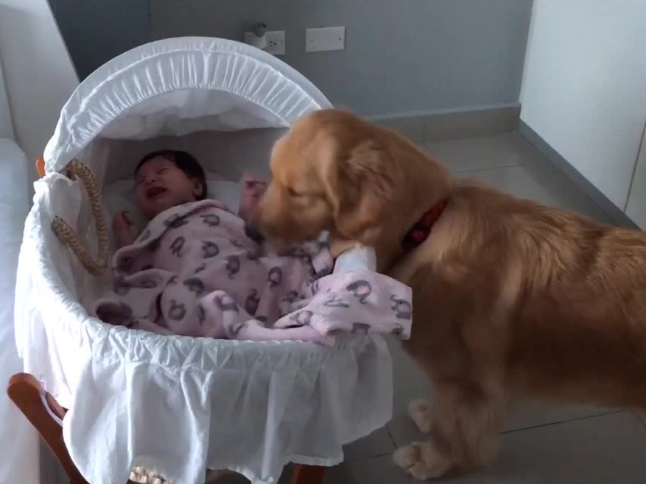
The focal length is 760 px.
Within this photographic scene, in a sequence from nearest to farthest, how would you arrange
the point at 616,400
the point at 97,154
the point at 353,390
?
the point at 353,390 → the point at 616,400 → the point at 97,154

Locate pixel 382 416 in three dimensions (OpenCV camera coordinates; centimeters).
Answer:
(10, 29, 125)

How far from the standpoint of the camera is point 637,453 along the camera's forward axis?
188 centimetres

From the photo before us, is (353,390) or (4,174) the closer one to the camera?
(353,390)

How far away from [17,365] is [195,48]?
0.78 m

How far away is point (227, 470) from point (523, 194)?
1863 millimetres

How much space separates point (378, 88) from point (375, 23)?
0.27 metres

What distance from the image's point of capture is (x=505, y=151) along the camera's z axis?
10.2ft

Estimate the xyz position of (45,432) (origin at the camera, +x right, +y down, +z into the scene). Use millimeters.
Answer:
(-477, 327, 1297)

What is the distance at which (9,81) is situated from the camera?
7.03ft

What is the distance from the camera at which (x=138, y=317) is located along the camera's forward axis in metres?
1.53

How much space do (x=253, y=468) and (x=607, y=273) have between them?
2.46ft

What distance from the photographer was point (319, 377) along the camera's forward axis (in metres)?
1.15

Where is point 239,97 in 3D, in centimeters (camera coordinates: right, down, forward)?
(-20, -35, 183)

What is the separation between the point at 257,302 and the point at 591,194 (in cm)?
159

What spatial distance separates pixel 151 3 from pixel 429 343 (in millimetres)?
1697

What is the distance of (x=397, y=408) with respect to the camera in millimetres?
1983

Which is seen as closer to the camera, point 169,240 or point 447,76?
point 169,240

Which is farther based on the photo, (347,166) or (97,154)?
(97,154)

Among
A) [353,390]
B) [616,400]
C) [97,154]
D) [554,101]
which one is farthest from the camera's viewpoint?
[554,101]

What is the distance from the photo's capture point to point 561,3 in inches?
109

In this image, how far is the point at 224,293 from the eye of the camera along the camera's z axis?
1.49 m

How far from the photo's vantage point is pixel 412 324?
1536 millimetres
